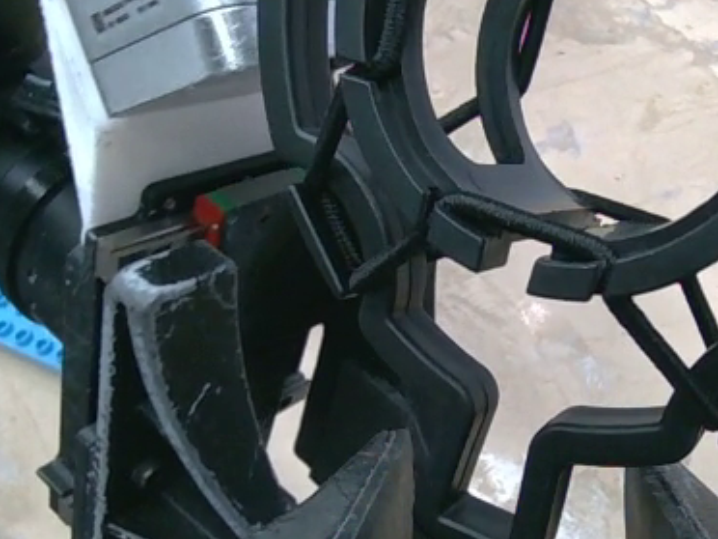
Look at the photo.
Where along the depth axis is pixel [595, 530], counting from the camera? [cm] Roughly 39.1cm from the viewpoint.
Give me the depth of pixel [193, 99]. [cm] I'd say 16.5cm.
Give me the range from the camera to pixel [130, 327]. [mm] Roughly 183mm.
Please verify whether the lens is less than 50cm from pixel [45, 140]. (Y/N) Y
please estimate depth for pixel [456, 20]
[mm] 642mm, roughly.
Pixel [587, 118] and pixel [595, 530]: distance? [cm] Looks like 28.3cm.
